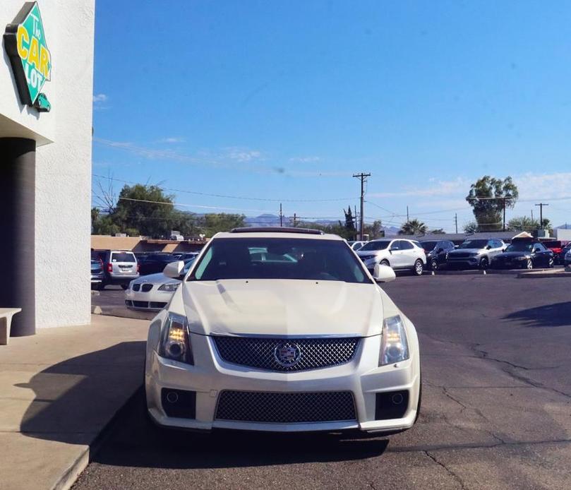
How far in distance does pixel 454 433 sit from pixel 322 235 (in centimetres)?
264

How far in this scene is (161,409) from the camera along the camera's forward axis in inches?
187

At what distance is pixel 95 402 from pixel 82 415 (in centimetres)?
42

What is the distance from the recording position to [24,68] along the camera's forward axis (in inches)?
340

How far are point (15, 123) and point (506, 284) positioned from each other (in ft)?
53.6

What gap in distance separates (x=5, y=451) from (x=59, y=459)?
48 cm

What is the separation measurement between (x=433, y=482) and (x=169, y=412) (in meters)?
1.89

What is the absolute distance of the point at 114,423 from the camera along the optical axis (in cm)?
559

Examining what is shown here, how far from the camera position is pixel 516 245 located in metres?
32.5

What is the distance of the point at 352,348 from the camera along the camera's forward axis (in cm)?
478

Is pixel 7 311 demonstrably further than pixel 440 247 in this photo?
No

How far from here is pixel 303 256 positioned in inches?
265

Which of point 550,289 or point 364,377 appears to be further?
point 550,289

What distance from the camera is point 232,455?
4.92 meters

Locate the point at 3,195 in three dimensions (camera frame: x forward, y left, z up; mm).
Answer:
(9523, 4073, 709)

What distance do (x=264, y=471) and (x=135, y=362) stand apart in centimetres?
372

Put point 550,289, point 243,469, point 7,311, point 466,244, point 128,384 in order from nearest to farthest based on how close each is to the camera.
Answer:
1. point 243,469
2. point 128,384
3. point 7,311
4. point 550,289
5. point 466,244

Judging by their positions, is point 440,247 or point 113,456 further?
point 440,247

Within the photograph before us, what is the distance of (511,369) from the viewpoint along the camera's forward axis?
860 cm

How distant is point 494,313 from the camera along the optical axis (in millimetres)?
14812

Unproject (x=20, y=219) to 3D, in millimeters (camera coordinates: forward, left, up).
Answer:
(9594, 3866, 375)

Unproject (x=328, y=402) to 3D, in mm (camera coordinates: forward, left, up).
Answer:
(4629, -303, -1104)

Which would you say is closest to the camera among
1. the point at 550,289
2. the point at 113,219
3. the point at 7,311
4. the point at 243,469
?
the point at 243,469
